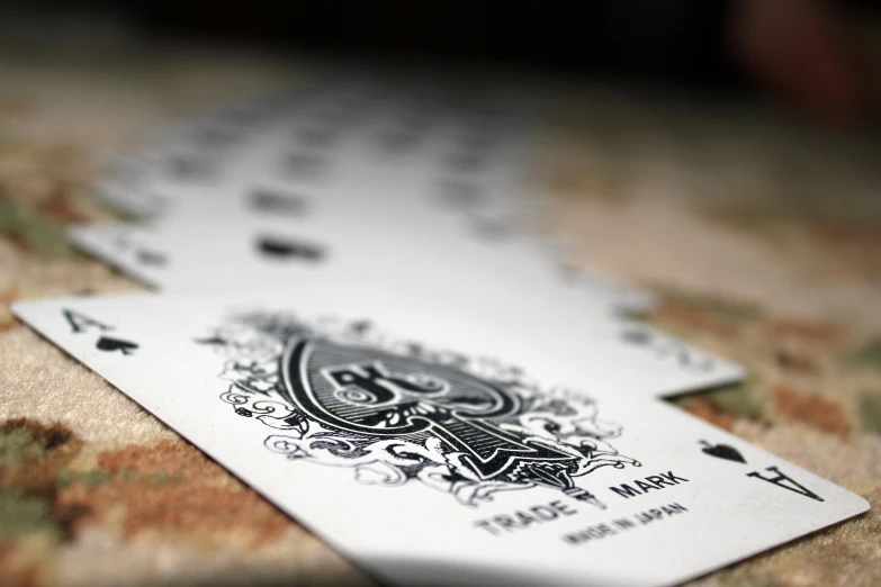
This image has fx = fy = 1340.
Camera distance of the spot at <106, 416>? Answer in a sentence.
Measured from the camera, the spot at <106, 416> is 138 millimeters away.
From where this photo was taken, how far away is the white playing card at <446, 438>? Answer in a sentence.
The estimated depth of the white playing card at <446, 438> from the camera is 143 millimeters.
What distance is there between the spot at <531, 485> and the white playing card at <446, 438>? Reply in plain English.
Straight-line distance, the spot at <531, 485> to the white playing card at <446, 438>: 12 millimeters.
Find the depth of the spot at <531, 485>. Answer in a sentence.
In camera coordinates, the spot at <531, 485> has a depth of 136 millimeters.
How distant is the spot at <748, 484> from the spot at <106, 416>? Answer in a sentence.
The spot at <106, 416> and the spot at <748, 484> are 68 millimeters apart.
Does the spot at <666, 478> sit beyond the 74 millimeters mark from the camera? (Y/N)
Y.
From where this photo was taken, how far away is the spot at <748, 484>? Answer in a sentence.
From the lens, the spot at <748, 484> is about 144 millimeters away.
